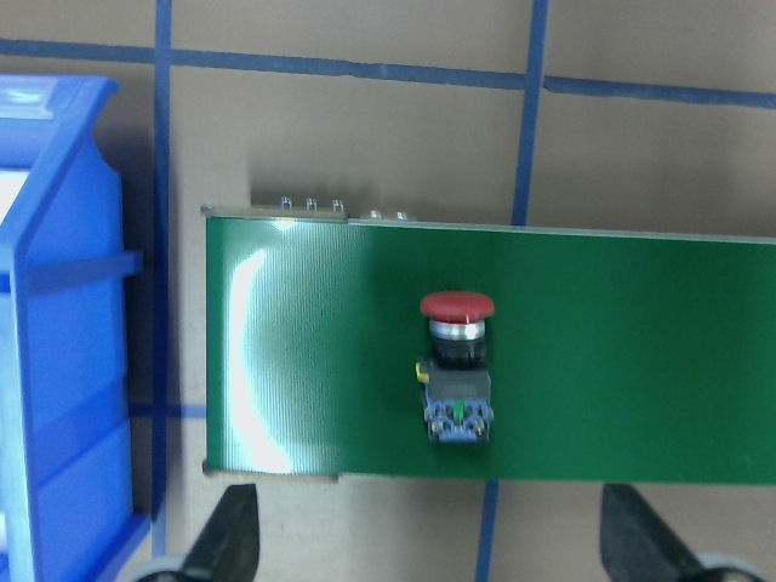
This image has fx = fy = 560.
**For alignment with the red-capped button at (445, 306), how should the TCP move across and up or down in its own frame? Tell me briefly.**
Move the gripper 0.016 metres right and 0.033 metres up.

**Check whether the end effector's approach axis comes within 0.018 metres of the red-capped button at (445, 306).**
no

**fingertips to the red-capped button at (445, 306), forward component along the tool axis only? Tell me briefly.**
About 0.152 metres, forward only.

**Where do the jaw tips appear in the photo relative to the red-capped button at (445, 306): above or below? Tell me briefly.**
In the photo, the jaw tips are below the red-capped button at (445, 306).

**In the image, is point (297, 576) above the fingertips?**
No.

